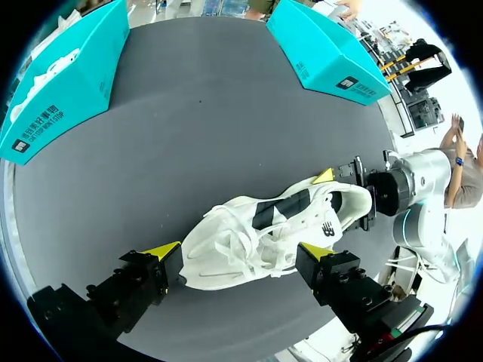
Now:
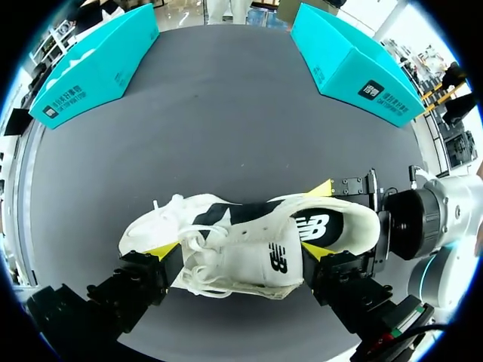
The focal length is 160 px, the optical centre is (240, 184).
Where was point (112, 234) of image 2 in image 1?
hidden
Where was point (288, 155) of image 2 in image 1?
[290, 149]
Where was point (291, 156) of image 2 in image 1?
[292, 150]
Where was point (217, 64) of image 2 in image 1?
[208, 64]
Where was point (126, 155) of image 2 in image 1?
[137, 175]
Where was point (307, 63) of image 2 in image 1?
[288, 57]
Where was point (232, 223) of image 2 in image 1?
[287, 217]
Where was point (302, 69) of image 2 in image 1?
[284, 63]
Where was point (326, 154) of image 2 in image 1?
[316, 143]
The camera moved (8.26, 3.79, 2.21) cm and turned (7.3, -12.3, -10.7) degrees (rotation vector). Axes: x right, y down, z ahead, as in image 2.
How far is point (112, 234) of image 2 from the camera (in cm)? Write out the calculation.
Same point in image 1: hidden, so can't triangulate
Depth by eye ≈ 18.5 cm
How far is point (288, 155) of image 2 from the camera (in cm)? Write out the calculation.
Same point in image 1: (290, 149)
Lens distortion: small
Without the rotation = (290, 149) rotated by (-7.3, 12.3, 10.7) degrees = (334, 181)
Disparity in x = 334 − 288 = 46 px
Pixels from centre = 334 − 240 = 94 px
Depth = (focal length × move right − pixels from centre × move ahead) ÷ disparity = (160 × 8.26 − 94 × 2.21) ÷ 46 = (1321.6 − 207.74) ÷ 46 = 1113.86 ÷ 46 = 24.2 cm
